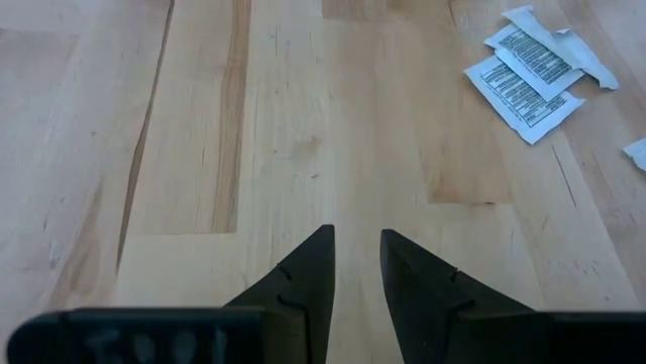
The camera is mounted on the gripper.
Prompt: Is the spot at pixel (344,59) less than 400 millimetres from the camera? Answer yes or no.
Response: Yes.

Prompt: please estimate depth for the spot at pixel (288,273)
Roughly is fine.
Response: 73 millimetres.

Prompt: Give me the depth of the spot at pixel (201,313). Roughly is fine.
Response: 36 millimetres.

Prompt: Can you tell if the spot at pixel (591,190) is more than 70 millimetres away from the camera? Answer yes or no.
Response: Yes.

Prompt: Answer this for the image: the spot at pixel (58,92) closer to the camera than the spot at pixel (160,21)? Answer yes or no.
Response: Yes.

Prompt: Depth of the spot at pixel (458,102) from the viewer? Roughly is fine.
Response: 182 millimetres.

Prompt: distance from the spot at pixel (58,92) to the spot at pixel (344,59)? Roughly is fine.
Response: 144 millimetres.

